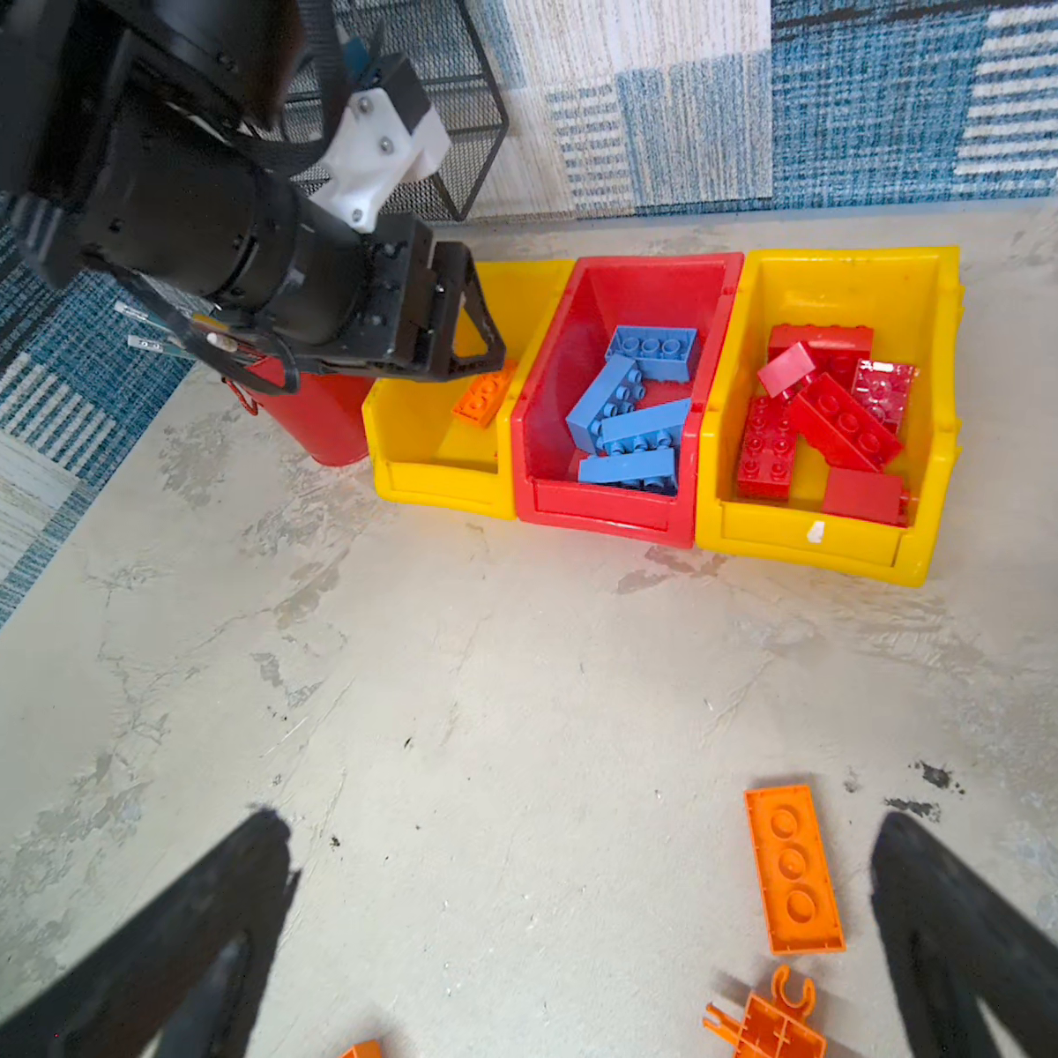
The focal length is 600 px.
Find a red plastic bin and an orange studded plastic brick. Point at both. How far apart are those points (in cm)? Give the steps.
Red plastic bin: pixel (622, 292), depth ≈ 43.1 cm
Orange studded plastic brick: pixel (798, 894), depth ≈ 27.0 cm
Gap across the image ≈ 32.1 cm
Depth gap = 43.1 − 27.0 = 16.1 cm
Distance = √(gap across the image² + depth gap²) = √(32.1² + 16.1²) = 35.9 cm
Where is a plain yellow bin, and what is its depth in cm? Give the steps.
Pixel: (892, 292)
Edges: (807, 564), (864, 250)
Size in the image = √((864 − 807)² + (564 − 250)²) = 319 px
Actual size ≈ 18.2 cm
Depth = focal length × actual size ÷ size in the image = 600 × 18.2 ÷ 319 = 34.2 cm
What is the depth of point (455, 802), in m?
0.35
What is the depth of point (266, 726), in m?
0.41
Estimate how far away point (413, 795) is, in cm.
35.7
